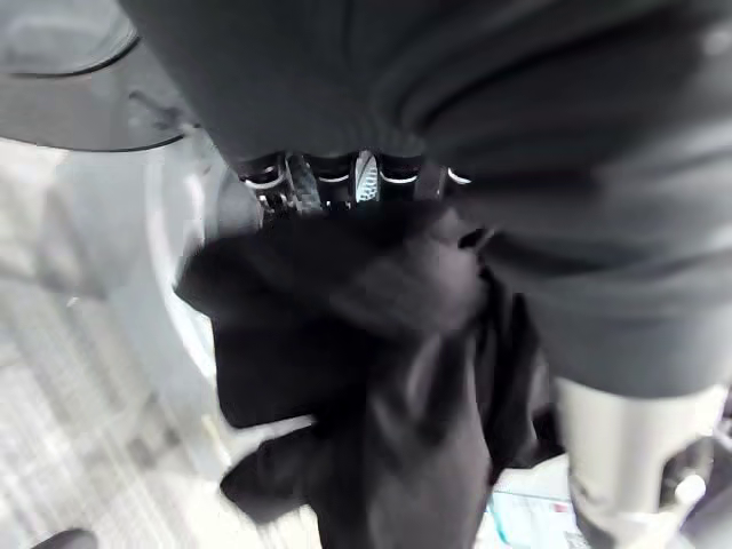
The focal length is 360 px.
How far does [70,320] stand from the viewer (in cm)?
45.7

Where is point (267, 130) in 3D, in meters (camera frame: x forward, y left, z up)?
(0.088, 0.026, 0.040)

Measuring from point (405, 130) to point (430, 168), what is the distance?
0.184 feet

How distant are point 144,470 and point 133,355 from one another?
163mm

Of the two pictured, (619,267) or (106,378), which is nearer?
(619,267)

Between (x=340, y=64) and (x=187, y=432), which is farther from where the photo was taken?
(x=187, y=432)

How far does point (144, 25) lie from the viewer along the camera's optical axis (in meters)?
0.065

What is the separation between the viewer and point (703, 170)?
0.162 feet

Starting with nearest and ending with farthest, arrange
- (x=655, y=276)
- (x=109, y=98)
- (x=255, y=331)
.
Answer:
(x=655, y=276) < (x=255, y=331) < (x=109, y=98)

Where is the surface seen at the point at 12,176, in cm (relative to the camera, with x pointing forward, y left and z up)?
(42.8, 43.8, 14.2)

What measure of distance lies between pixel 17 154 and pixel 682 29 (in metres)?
0.631

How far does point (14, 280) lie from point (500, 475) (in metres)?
0.554

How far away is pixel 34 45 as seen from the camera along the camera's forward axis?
0.257 meters

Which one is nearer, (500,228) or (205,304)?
(500,228)

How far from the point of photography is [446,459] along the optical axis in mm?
120

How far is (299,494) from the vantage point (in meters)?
0.138

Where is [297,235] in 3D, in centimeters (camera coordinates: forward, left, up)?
(13.1, 2.8, 2.2)

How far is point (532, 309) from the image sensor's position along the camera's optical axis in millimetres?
84

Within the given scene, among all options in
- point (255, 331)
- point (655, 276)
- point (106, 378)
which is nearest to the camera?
point (655, 276)

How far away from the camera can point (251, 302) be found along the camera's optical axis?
143mm

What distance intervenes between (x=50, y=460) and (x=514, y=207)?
0.587 meters

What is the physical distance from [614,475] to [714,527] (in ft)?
0.949

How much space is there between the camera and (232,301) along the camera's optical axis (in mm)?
143
